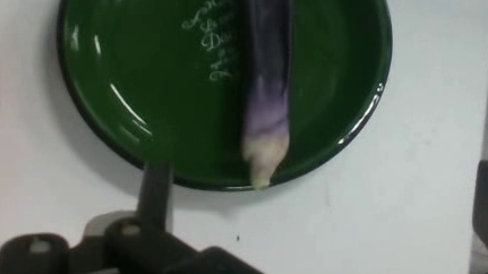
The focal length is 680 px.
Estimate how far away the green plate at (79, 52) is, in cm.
44.1
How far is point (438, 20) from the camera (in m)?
0.485
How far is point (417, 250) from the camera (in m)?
0.422
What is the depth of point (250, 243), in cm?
41.7
